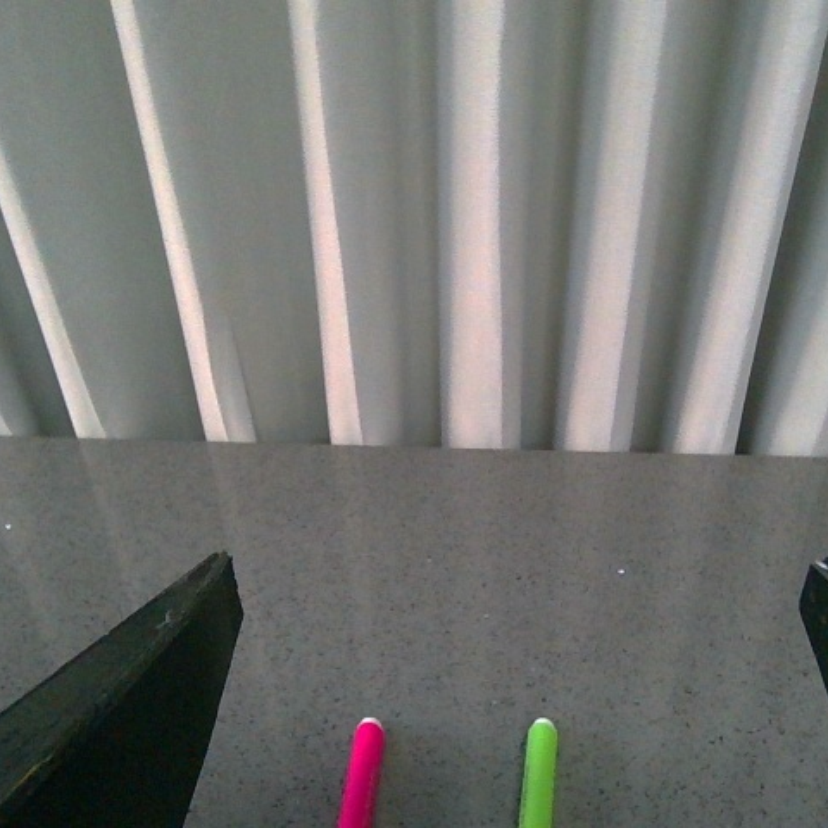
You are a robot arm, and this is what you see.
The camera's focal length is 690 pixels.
Prompt: Would it be a mistake to describe the pink pen seen at (361, 784) as being to the left of the green marker seen at (539, 785) in this photo?
1) yes
2) no
Response: 2) no

Prompt: Copying the photo's arrangement of the pink pen seen at (361, 784) and the green marker seen at (539, 785) onto a shelf, which side would the green marker seen at (539, 785) occupy, right or left?
1) right
2) left
Response: 1) right

